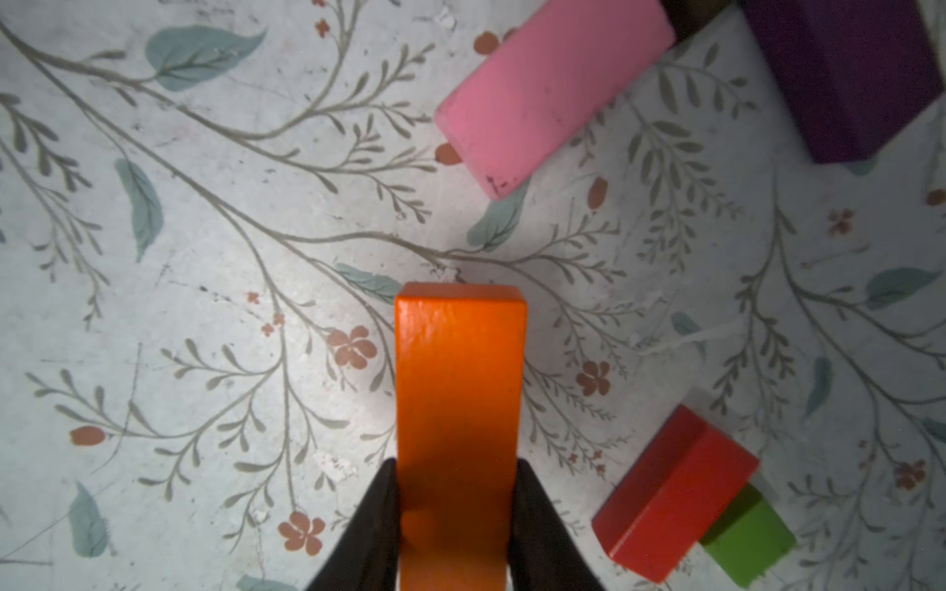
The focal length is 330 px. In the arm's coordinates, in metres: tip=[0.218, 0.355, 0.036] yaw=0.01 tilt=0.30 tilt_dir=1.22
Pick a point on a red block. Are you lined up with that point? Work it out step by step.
Red block: at (694, 469)
Going straight down, the gripper lands at: (460, 478)
Offset right in the picture ~ 0.088 m
Offset up in the picture ~ -0.014 m (as if seen from straight overhead; perspective puts the point's pixel above the landing spot)
Picture right, in the arm's axes = (cos(yaw), sin(yaw)) = (cos(0.01), sin(0.01)) = (1.000, 0.010)
Picture up, in the arm's axes = (-sin(yaw), cos(yaw)) = (-0.010, 1.000)
Move = offset right * picture right + offset up * picture up = 0.088 * (1.000, 0.010) + (-0.014) * (-0.010, 1.000) = (0.088, -0.013) m
Target = tip + move = (0.218, 0.355) + (0.088, -0.013) = (0.306, 0.342) m
Length of the move = sqrt(0.088**2 + (-0.013)**2) = 0.089 m
Lined up (within 0.02 m)? 0.089 >= 0.02, so no
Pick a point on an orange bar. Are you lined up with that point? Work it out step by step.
Orange bar: at (461, 325)
Going straight down, the gripper lands at: (460, 478)
Offset right in the picture ~ -0.001 m
Offset up in the picture ~ 0.046 m
Picture right, in the arm's axes = (cos(yaw), sin(yaw)) = (cos(0.01), sin(0.01)) = (1.000, 0.010)
Picture up, in the arm's axes = (-sin(yaw), cos(yaw)) = (-0.010, 1.000)
Move = offset right * picture right + offset up * picture up = -0.001 * (1.000, 0.010) + 0.046 * (-0.010, 1.000) = (-0.001, 0.046) m
Target = tip + move = (0.218, 0.355) + (-0.001, 0.046) = (0.217, 0.401) m
Length of the move = sqrt((-0.001)**2 + 0.046**2) = 0.046 m
Lined up (within 0.02 m)? 0.046 >= 0.02, so no
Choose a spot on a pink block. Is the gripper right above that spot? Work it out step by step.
Pink block: at (586, 46)
Going straight down, the gripper lands at: (460, 478)
Offset right in the picture ~ 0.033 m
Offset up in the picture ~ 0.110 m
Picture right, in the arm's axes = (cos(yaw), sin(yaw)) = (cos(0.01), sin(0.01)) = (1.000, 0.010)
Picture up, in the arm's axes = (-sin(yaw), cos(yaw)) = (-0.010, 1.000)
Move = offset right * picture right + offset up * picture up = 0.033 * (1.000, 0.010) + 0.110 * (-0.010, 1.000) = (0.032, 0.110) m
Target = tip + move = (0.218, 0.355) + (0.032, 0.110) = (0.250, 0.465) m
Length of the move = sqrt(0.032**2 + 0.110**2) = 0.115 m
Lined up (within 0.02 m)? 0.115 >= 0.02, so no
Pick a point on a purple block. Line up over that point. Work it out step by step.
Purple block: at (849, 52)
Going straight down, the gripper lands at: (460, 478)
Offset right in the picture ~ 0.110 m
Offset up in the picture ~ 0.111 m
Picture right, in the arm's axes = (cos(yaw), sin(yaw)) = (cos(0.01), sin(0.01)) = (1.000, 0.010)
Picture up, in the arm's axes = (-sin(yaw), cos(yaw)) = (-0.010, 1.000)
Move = offset right * picture right + offset up * picture up = 0.110 * (1.000, 0.010) + 0.111 * (-0.010, 1.000) = (0.109, 0.112) m
Target = tip + move = (0.218, 0.355) + (0.109, 0.112) = (0.327, 0.467) m
Length of the move = sqrt(0.109**2 + 0.112**2) = 0.156 m
Lined up to begin with (within 0.02 m)? 0.156 >= 0.02, so no
